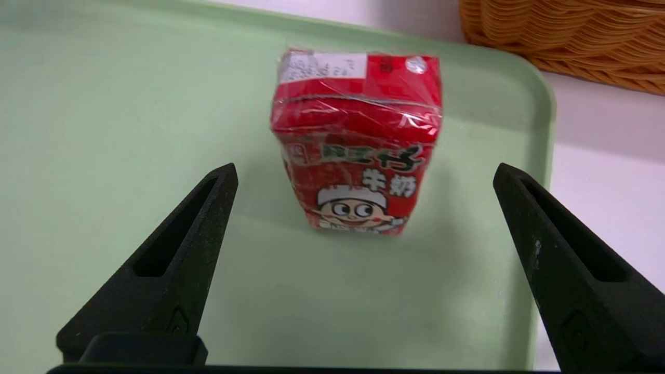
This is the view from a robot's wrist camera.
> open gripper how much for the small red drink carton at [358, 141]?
roughly 44 millimeters
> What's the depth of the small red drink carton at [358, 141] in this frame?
roughly 94 millimeters
